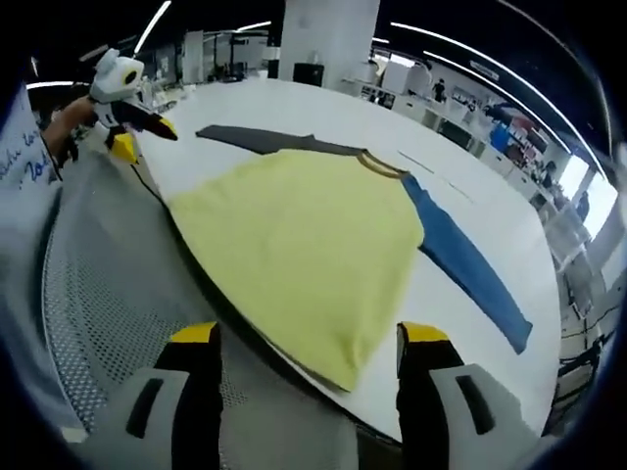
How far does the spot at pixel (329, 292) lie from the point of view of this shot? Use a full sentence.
The distance from the camera to the spot at pixel (329, 292) is 23.3 centimetres.
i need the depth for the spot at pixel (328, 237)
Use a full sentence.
The distance from the camera to the spot at pixel (328, 237) is 28.8 centimetres.
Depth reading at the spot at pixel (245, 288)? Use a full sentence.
The camera sees the spot at pixel (245, 288) at a depth of 22.4 centimetres.
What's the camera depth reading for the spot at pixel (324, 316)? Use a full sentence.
The distance from the camera to the spot at pixel (324, 316) comes out to 21.3 centimetres.
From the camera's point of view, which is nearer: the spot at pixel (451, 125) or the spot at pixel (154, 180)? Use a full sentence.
Between the spot at pixel (451, 125) and the spot at pixel (154, 180), the lens is nearest to the spot at pixel (154, 180).
